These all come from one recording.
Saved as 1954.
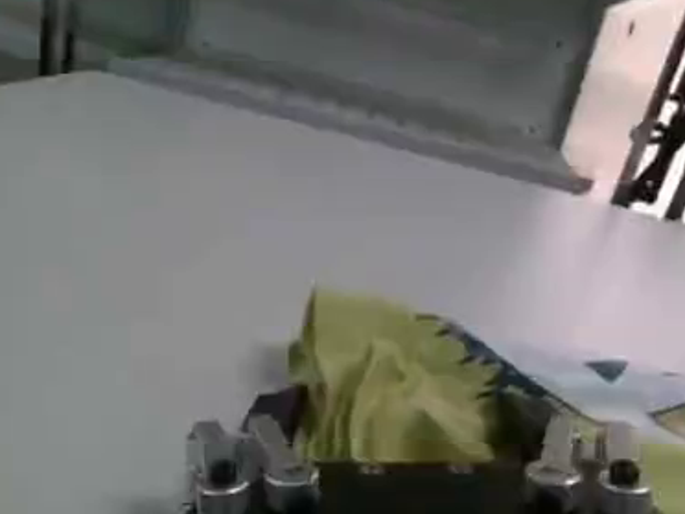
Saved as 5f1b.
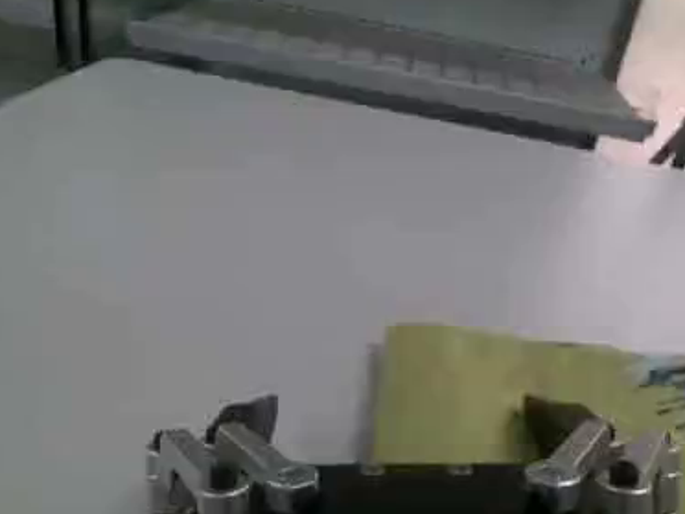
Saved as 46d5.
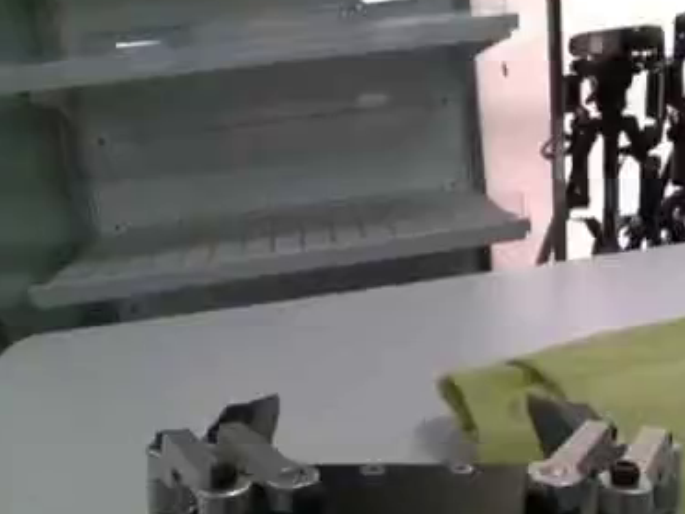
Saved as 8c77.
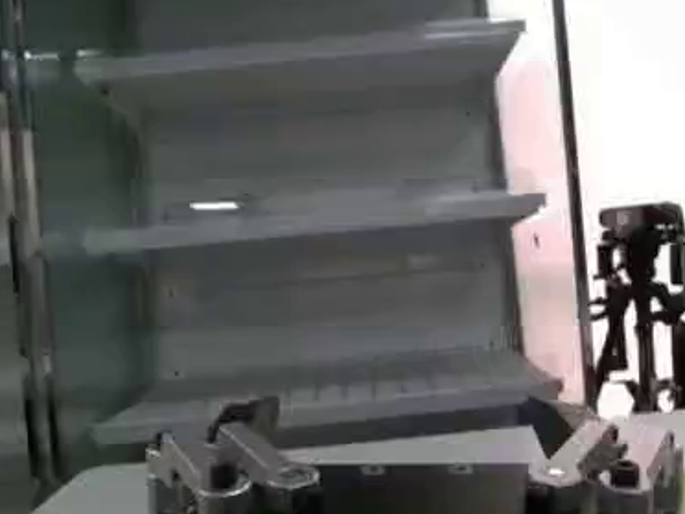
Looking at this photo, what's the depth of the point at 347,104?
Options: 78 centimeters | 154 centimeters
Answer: 154 centimeters
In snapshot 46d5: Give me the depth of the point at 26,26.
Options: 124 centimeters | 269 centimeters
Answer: 124 centimeters
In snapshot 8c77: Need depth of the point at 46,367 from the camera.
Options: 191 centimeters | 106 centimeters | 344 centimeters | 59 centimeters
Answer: 106 centimeters
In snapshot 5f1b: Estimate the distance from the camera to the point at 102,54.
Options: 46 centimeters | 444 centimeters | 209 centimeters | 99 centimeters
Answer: 99 centimeters
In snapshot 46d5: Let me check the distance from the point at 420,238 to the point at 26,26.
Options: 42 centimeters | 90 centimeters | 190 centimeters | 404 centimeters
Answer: 90 centimeters
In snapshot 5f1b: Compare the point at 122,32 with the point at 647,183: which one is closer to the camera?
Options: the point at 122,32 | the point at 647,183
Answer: the point at 647,183
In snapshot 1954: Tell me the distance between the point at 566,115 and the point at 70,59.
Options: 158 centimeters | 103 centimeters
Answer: 103 centimeters
